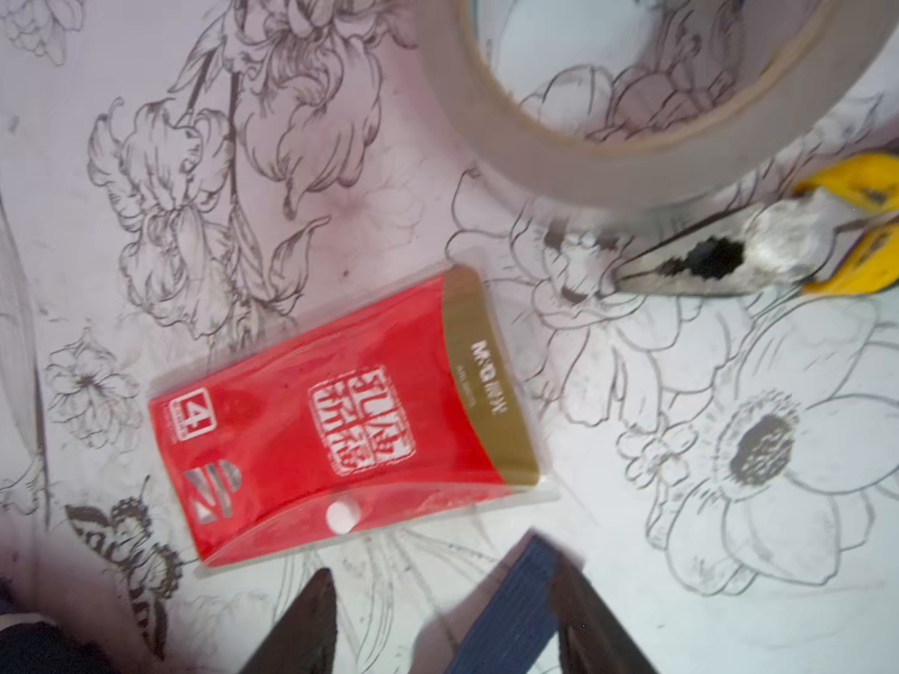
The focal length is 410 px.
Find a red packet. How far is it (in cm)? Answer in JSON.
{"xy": [363, 428], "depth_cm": 16.1}
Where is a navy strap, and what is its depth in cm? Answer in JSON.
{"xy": [513, 629], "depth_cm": 15.5}
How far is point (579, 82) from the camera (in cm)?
13.1
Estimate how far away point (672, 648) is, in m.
0.146
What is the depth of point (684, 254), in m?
0.118
